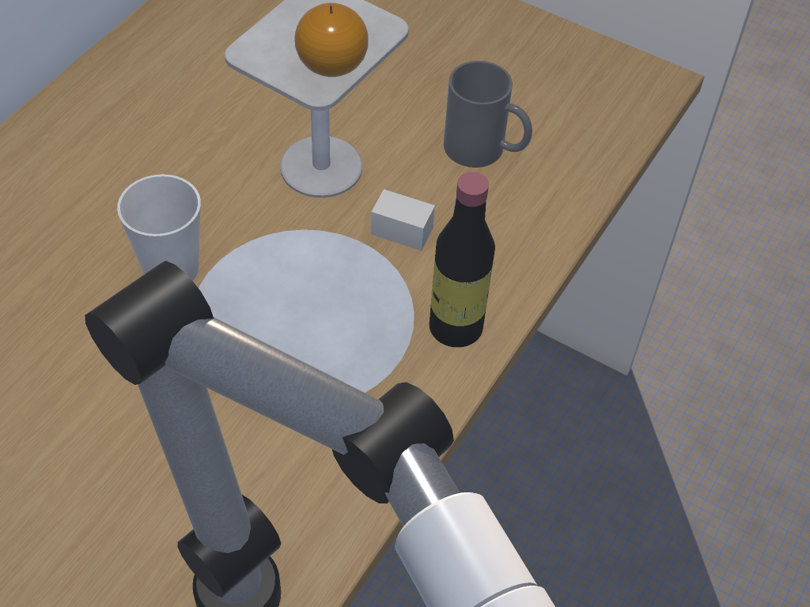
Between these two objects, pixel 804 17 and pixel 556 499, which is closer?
pixel 556 499

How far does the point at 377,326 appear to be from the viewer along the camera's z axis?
132.0 cm

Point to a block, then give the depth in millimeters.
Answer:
[402,220], 1372 millimeters

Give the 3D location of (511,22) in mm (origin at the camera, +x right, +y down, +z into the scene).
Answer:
(145, -384, 1646)

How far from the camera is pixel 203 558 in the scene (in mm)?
1008

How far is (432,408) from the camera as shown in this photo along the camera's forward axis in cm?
86.2

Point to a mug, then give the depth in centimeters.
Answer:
(481, 122), 141.9 centimeters

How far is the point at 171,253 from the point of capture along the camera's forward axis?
128.7cm

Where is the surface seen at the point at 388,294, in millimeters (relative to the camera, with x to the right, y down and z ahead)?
(-18, -10, 1343)

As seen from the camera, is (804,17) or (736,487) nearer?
(736,487)

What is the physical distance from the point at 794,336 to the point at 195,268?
4.711 feet

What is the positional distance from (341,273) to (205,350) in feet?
1.78

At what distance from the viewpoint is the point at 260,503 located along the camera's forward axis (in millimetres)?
1195

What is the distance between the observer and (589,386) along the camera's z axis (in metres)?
2.28

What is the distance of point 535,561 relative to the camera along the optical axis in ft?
6.78

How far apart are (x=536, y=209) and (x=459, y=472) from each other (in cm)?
83.4

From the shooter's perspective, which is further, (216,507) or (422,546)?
(216,507)

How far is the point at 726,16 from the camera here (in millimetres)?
1628

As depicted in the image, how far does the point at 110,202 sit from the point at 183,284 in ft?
2.08
